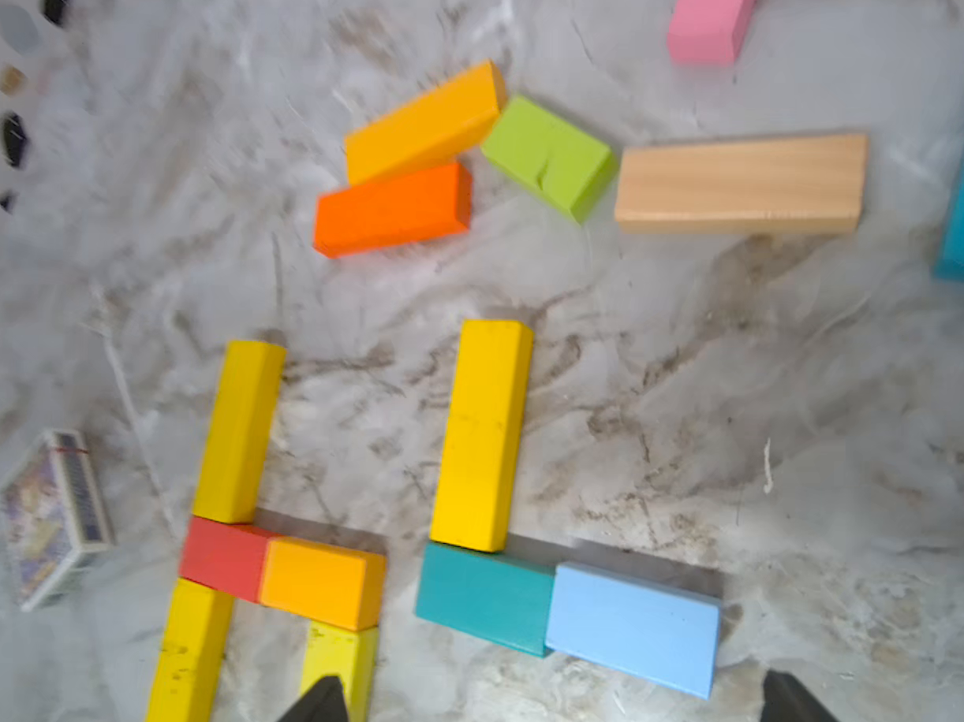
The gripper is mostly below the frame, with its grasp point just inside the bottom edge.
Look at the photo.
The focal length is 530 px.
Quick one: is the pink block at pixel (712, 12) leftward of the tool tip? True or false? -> false
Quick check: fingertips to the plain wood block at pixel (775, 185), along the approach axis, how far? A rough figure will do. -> Around 6 inches forward.
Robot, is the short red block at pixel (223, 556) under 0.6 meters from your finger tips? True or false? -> true
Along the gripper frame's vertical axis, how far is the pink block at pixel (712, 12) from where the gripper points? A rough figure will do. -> Shift 5 inches up.
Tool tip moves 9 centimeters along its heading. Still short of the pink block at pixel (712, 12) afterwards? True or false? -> true
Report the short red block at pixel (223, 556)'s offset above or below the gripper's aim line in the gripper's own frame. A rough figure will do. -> It's 4 inches down.
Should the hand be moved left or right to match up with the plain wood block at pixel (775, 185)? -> Right, no doubt.
